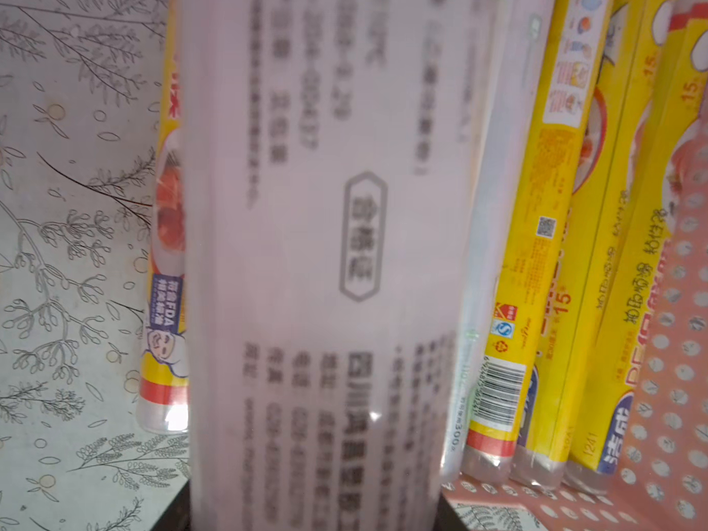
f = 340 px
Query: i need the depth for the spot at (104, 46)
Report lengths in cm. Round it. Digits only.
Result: 18
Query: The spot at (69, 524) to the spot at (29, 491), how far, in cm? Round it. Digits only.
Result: 3
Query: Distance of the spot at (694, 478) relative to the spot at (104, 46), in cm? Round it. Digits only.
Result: 41
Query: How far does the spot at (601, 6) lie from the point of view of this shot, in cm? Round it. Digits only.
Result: 22
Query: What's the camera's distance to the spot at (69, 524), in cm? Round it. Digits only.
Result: 18
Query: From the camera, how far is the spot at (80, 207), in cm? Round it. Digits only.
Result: 18
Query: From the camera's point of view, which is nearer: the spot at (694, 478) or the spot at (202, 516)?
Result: spot at (202, 516)
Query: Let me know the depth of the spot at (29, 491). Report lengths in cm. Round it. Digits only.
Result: 18
